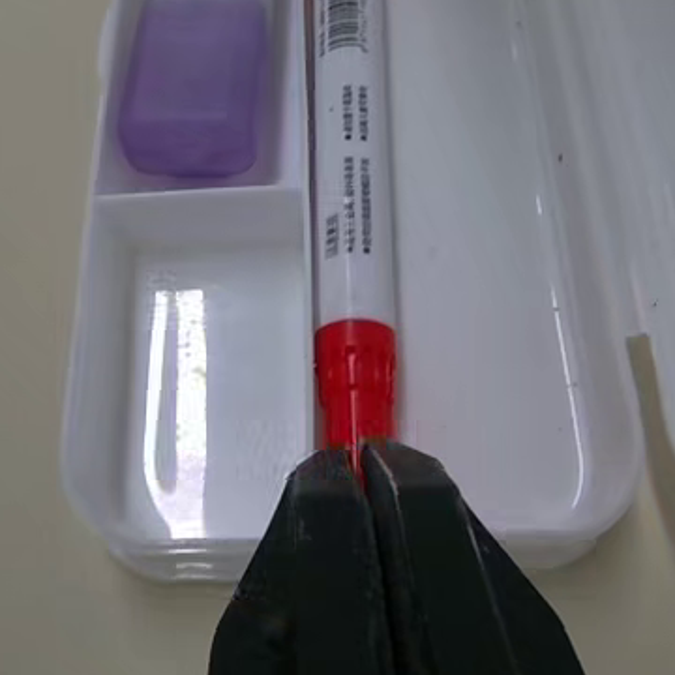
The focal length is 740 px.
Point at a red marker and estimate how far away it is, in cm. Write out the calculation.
Position in the image: (357, 282)
Endpoints: (316, 204), (388, 204)
Span in pixels = 388 - 316 = 72 px
Real span: about 1.3 cm
Depth = focal length * real span / span in pixels = 740 * 1.3 / 72 = 13.4 cm
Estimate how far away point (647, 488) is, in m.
0.120
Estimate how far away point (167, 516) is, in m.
0.122
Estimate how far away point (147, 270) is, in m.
0.137
